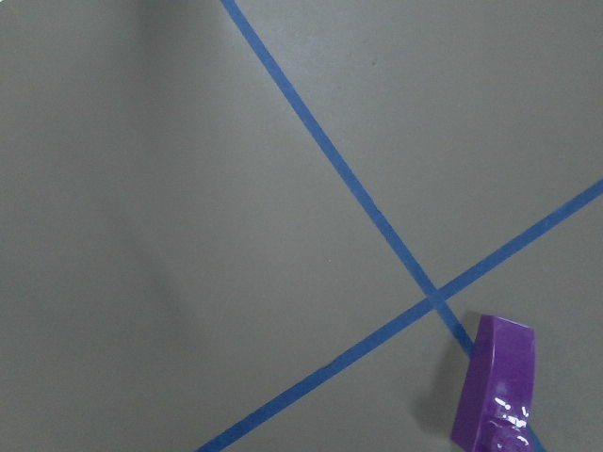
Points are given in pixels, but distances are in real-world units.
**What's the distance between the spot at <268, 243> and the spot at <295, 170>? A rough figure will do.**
62 mm

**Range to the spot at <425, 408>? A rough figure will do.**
321 mm

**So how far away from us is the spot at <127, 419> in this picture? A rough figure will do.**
316 mm

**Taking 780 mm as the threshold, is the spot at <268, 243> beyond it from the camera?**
no

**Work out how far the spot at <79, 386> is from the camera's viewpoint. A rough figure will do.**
319 mm

